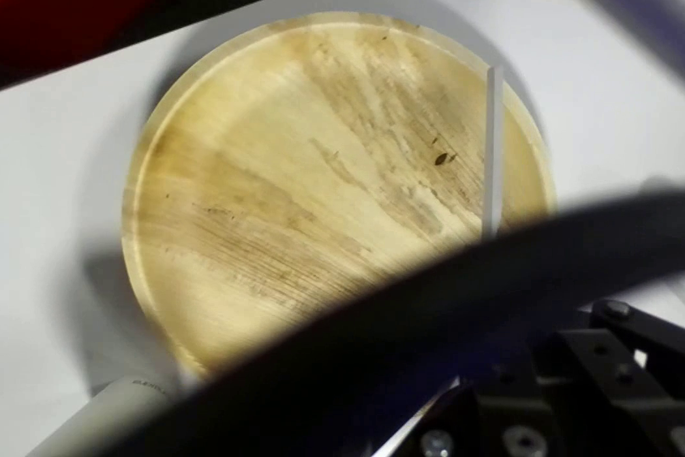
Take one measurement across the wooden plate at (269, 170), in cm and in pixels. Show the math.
True span ≈ 22.8 cm
Edges: (124, 256), (483, 75)
Apparent span = √((483 - 124)² + (256 - 75)²) = 402 px
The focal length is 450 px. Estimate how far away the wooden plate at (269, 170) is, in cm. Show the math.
Depth = focal length · true span / apparent span = 450 · 22.8 / 402 = 25.5 cm
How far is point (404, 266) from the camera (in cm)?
29.4
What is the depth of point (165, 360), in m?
0.29
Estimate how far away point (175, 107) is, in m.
0.23
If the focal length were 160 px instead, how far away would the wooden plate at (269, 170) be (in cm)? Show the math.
Depth = focal length · true span / apparent span = 160 · 22.8 / 402 = 9.1 cm
